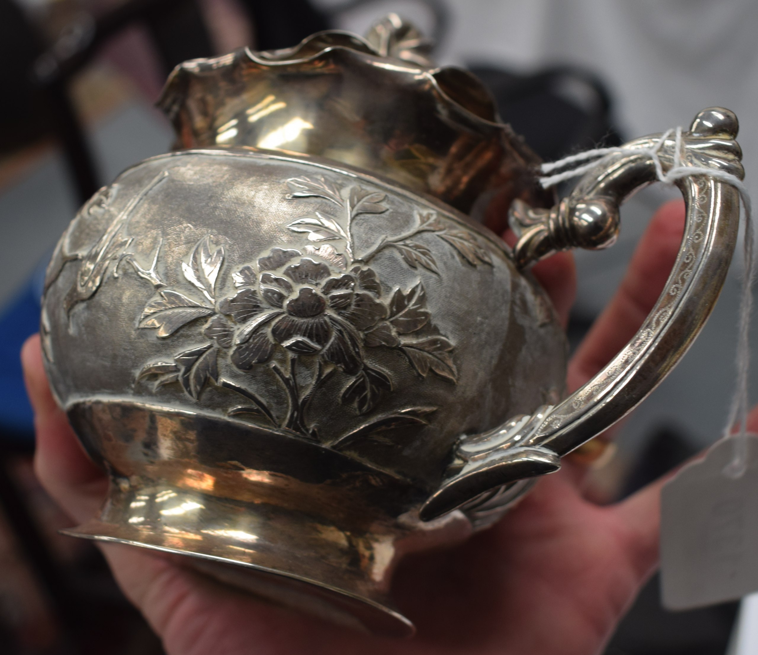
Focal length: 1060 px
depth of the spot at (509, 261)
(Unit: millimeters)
Looks like 216 millimeters.
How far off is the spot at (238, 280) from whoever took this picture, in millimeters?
Its depth is about 195 millimeters.
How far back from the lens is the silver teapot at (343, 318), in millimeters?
The depth is 195 millimeters.
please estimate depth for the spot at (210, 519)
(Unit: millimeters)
That's 205 millimeters.
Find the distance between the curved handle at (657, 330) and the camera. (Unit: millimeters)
The curved handle at (657, 330) sits about 190 millimeters away.
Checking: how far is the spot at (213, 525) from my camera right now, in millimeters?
It's about 205 millimeters away.
